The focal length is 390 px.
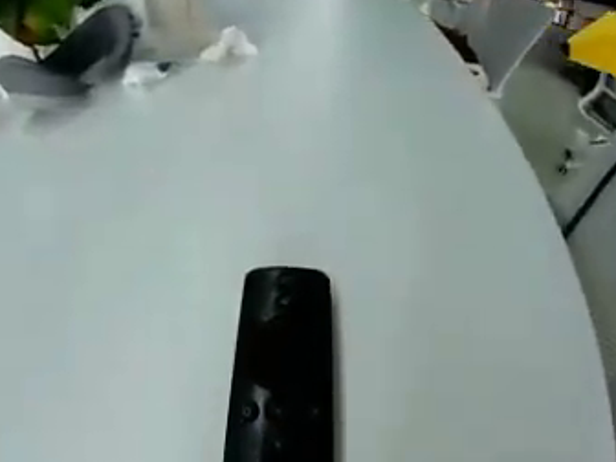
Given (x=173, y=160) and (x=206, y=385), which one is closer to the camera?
(x=206, y=385)

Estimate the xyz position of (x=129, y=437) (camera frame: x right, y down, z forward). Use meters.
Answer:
(-0.069, 0.075, 0.120)

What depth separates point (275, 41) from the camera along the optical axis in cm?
47.3

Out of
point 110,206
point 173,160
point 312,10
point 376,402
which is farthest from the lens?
point 312,10

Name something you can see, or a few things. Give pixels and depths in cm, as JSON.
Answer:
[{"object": "black remote", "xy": [274, 457], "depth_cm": 10.1}]

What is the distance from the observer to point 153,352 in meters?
0.15

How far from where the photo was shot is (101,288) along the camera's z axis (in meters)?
0.17

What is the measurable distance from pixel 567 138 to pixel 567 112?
567 millimetres

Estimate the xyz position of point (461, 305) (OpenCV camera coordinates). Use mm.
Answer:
(75, 33, 177)

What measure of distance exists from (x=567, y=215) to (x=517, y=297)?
0.11 metres

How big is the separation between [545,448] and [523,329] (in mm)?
62

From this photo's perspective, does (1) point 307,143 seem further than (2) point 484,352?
Yes

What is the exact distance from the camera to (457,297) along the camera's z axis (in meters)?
0.18

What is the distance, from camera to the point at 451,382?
147 mm

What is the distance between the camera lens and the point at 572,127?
2417 mm

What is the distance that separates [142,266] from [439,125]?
0.26 metres

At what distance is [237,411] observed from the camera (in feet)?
0.37

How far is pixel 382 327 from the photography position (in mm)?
165
